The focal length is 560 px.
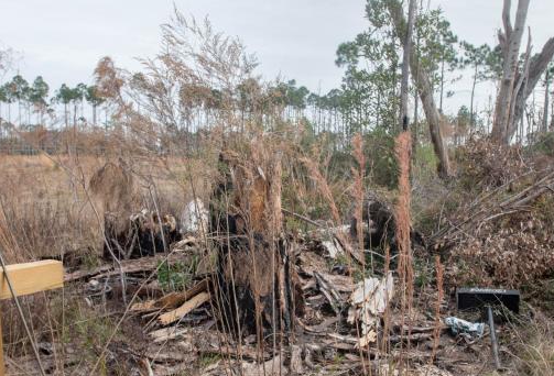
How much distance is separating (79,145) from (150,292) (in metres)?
1.50

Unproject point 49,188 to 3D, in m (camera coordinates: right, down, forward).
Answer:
(-2.35, 0.01, 5.61)

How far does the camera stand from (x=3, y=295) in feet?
6.07

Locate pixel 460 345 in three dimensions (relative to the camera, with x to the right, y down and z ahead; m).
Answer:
(1.37, 1.19, 4.28)

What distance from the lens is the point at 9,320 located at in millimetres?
3801

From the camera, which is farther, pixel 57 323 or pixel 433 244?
pixel 433 244

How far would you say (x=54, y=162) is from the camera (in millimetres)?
4966

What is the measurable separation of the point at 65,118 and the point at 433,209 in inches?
174

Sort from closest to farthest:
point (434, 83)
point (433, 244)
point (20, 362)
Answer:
point (20, 362) < point (433, 244) < point (434, 83)

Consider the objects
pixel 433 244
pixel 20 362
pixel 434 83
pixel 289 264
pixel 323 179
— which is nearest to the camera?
pixel 323 179

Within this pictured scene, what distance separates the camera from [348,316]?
4.57 meters

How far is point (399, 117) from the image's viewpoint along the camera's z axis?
1189 cm

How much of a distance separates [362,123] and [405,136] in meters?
9.74

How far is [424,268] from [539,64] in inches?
385

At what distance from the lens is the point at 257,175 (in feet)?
9.57

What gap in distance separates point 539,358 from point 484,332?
105cm

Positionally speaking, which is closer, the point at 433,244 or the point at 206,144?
the point at 206,144

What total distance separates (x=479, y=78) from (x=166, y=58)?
41.0 meters

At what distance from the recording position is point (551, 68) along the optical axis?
42.5m

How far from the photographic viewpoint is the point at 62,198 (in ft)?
18.4

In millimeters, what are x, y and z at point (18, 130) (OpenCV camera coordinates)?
(-2467, -550, 5208)

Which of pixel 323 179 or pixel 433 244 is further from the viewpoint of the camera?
pixel 433 244

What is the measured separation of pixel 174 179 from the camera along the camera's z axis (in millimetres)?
4115
